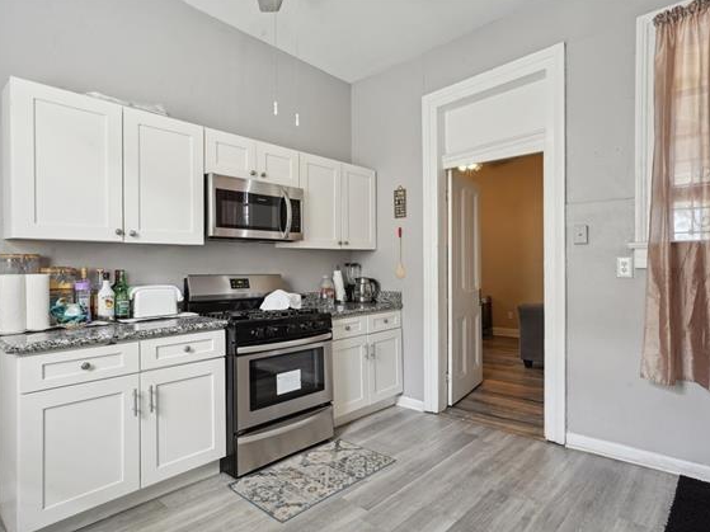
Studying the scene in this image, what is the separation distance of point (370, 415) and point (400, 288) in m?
1.09

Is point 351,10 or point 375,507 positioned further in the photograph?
point 351,10

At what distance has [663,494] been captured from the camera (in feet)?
6.56

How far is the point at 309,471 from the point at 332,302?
1450mm

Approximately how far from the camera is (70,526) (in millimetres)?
1883

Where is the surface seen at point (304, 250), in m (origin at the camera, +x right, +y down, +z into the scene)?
(-0.44, -0.13, 3.55)

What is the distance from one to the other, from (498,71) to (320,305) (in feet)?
7.37

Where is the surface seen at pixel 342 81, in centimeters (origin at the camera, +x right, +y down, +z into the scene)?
(-12, -179, 390)

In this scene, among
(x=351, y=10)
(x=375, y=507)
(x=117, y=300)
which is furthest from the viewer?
(x=351, y=10)

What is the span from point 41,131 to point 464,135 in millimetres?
2770

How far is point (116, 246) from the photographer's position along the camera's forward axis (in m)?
2.48

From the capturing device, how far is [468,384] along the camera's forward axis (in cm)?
368

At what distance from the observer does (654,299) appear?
2150 mm

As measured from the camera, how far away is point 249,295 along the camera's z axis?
3.03 meters

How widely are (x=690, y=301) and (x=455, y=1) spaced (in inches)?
94.6

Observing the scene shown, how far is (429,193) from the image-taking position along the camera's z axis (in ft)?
10.9

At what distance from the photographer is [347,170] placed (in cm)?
350

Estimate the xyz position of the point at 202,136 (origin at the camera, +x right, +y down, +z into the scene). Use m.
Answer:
(-0.96, -0.82, 2.57)

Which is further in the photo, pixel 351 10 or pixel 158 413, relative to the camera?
pixel 351 10

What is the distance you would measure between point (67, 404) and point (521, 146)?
3077 mm

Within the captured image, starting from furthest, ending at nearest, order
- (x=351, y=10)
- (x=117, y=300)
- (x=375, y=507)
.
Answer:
1. (x=351, y=10)
2. (x=117, y=300)
3. (x=375, y=507)

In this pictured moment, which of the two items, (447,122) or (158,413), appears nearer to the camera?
(158,413)

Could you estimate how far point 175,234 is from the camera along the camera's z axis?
246cm
